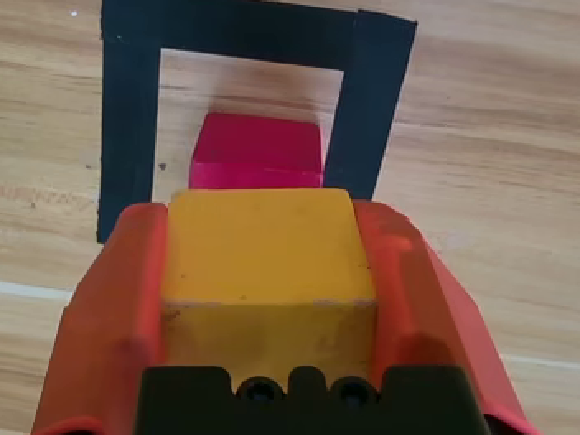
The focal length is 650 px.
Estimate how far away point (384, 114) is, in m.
0.223
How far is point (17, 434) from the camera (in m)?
0.316
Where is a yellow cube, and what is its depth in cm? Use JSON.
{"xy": [269, 252], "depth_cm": 13.0}
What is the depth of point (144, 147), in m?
0.237
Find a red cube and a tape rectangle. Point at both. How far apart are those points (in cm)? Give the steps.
Red cube: at (254, 149), depth ≈ 20.3 cm
Tape rectangle: at (129, 109), depth ≈ 23.0 cm
Gap in the image plane ≈ 4.6 cm
Depth gap = 23.0 − 20.3 = 2.7 cm
Total distance = √(gap in the image plane² + depth gap²) = √(4.6² + 2.7²) = 5.3 cm
